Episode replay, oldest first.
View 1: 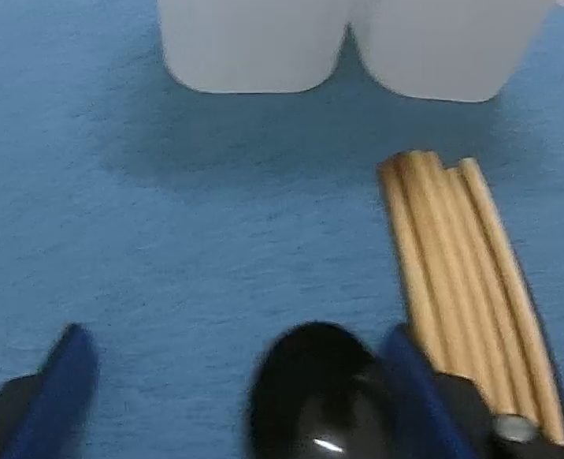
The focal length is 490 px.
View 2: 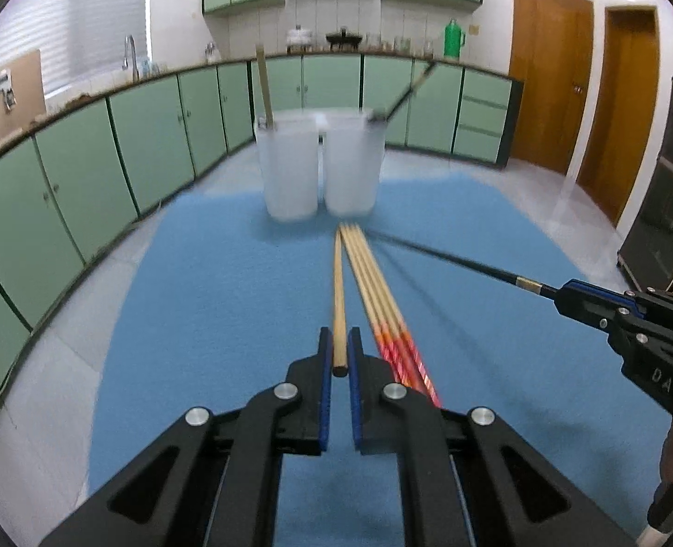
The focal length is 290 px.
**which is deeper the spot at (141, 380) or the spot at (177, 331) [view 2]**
The spot at (177, 331) is further.

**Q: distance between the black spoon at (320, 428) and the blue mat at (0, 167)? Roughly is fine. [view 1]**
Straight line: 134mm.

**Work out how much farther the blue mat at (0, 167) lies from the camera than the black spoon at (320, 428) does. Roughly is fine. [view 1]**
Close to 45mm.

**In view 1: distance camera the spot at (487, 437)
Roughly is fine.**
Close to 80mm.

